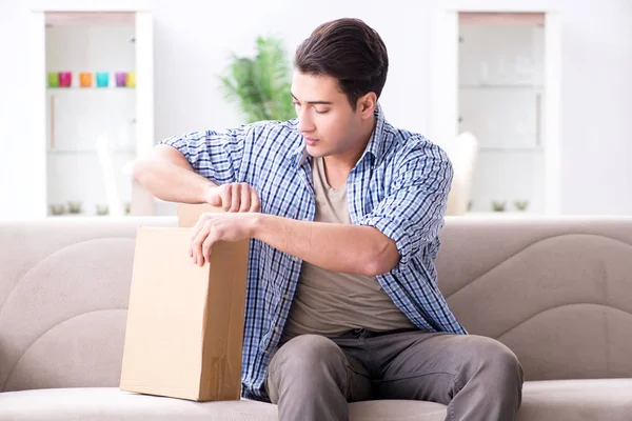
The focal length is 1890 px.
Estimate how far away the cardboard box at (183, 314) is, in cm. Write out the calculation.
Edge pixels: (183, 228), (183, 399)
Actual size ≈ 30.0 cm
Size in the image = 399 - 228 = 171 px
Distance from the camera = focal length * actual size / size in the image = 1890 * 30.0 / 171 = 331.6 cm
